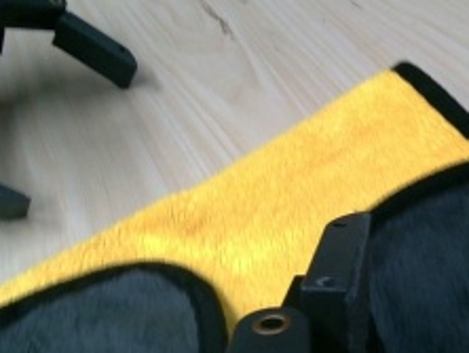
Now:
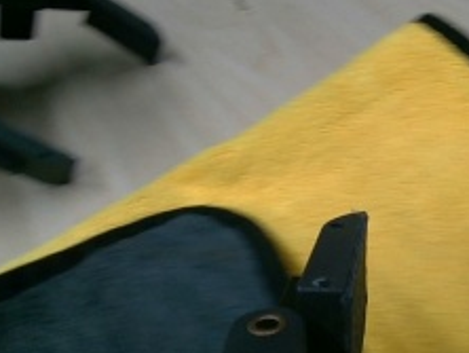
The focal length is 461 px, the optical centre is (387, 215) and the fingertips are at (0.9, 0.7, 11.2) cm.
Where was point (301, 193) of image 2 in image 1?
[259, 251]
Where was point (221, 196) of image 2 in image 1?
[177, 250]
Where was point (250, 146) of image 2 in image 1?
[211, 198]
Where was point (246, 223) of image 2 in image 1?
[198, 285]
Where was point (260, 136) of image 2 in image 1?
[223, 186]
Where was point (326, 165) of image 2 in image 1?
[288, 220]
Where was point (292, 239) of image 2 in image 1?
[246, 305]
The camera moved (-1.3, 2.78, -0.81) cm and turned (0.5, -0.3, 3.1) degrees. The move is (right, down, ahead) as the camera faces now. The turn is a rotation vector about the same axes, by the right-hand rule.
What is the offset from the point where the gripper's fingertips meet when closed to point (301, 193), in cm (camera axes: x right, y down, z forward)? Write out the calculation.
Match in image 1: (259, 251)
Lens distortion: small
Without the rotation = (259, 251) rotated by (-0.5, 0.3, -3.1) degrees = (264, 262)
Parallax in y = 262 - 193 = 69 px
Pixels from centre = 262 - 215 = 47 px
Depth = (focal length * move down - pixels from centre * move ahead) / parallax = (461 * 2.78 - 47 * (-0.81)) / 69 = (1281.58 - (-38.07)) / 69 = 1319.65 / 69 = 19.1 cm
Right of the camera = (x - centre x) * depth / focal length = (301 - 387) * 19.1 / 461 = -3.6 cm
Down from the camera = (y - centre y) * depth / focal length = (193 - 215) * 19.1 / 461 = -0.9 cm
Offset = (right, down, depth) - fingertips = (-3.6, -0.9, 19.1) - (0.9, 0.7, 11.2) = (-4.5, -1.6, 7.9) cm
Would closing now pinch that exact spot? no
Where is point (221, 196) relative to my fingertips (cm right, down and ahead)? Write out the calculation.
Match in image 1: (177, 250)
Lens distortion: small
Without the rotation = (177, 250) rotated by (-0.5, 0.3, -3.1) degrees = (182, 265)
Parallax in y = 265 - 196 = 69 px
Pixels from centre = 265 - 215 = 50 px
Depth = (focal length * move down - pixels from centre * move ahead) / parallax = (461 * 2.78 - 50 * (-0.81)) / 69 = (1281.58 - (-40.5)) / 69 = 1322.08 / 69 = 19.2 cm
Right of the camera = (x - centre x) * depth / focal length = (221 - 387) * 19.2 / 461 = -6.9 cm
Down from the camera = (y - centre y) * depth / focal length = (196 - 215) * 19.2 / 461 = -0.8 cm
Offset = (right, down, depth) - fingertips = (-6.9, -0.8, 19.2) - (0.9, 0.7, 11.2) = (-7.8, -1.5, 8.0) cm
Would closing now pinch that exact spot? no
